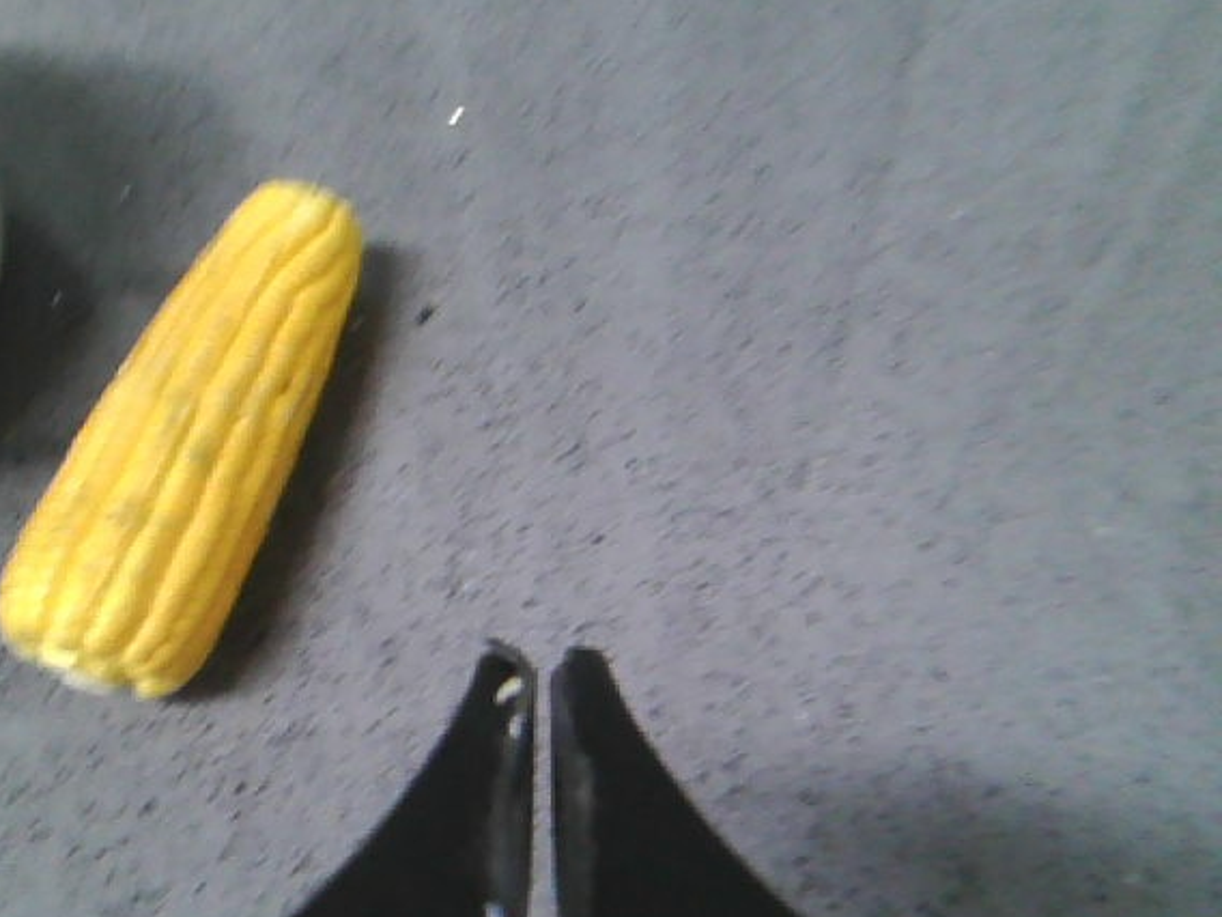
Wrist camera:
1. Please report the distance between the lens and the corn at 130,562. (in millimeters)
About 238 millimeters
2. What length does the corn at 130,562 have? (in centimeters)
About 14.8 centimeters
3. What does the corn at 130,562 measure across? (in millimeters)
About 48 millimeters
